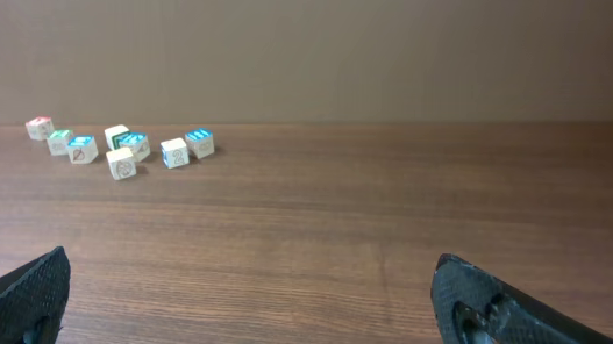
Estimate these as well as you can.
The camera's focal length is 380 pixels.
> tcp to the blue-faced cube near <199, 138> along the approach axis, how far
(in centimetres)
41.0 centimetres from the fingertips.
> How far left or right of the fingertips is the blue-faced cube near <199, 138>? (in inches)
About 3.0 inches to the left.
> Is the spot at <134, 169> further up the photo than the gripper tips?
Yes.
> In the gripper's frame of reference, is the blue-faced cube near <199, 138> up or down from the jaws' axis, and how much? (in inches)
It's 6.2 inches down.
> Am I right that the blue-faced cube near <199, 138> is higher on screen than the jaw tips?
Yes.
